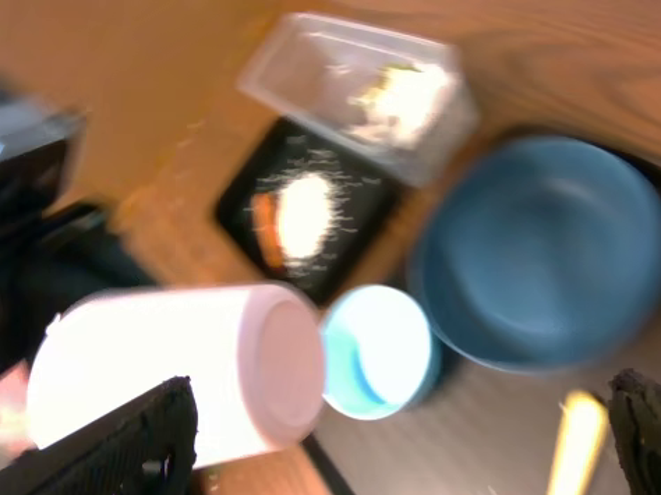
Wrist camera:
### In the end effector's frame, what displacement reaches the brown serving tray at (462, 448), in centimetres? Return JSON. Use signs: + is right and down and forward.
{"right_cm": 5.6, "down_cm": 24.2, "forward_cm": 20.7}

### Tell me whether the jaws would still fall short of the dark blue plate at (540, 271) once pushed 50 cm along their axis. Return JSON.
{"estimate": false}

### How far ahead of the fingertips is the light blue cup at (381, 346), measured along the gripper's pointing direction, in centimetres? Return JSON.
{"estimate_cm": 30.5}

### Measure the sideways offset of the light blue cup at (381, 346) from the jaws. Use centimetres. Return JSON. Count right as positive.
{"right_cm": -1.6}

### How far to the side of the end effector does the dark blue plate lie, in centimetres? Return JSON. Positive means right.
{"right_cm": 12.8}

